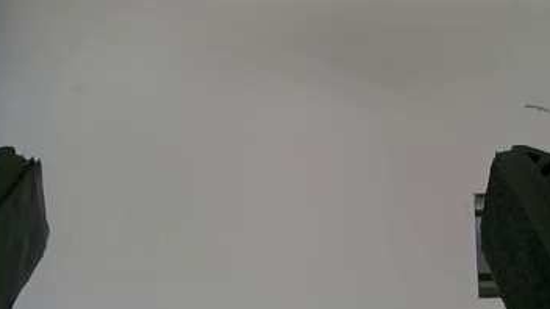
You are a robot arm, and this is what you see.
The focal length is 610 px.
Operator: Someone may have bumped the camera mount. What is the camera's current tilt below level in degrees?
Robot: 76°
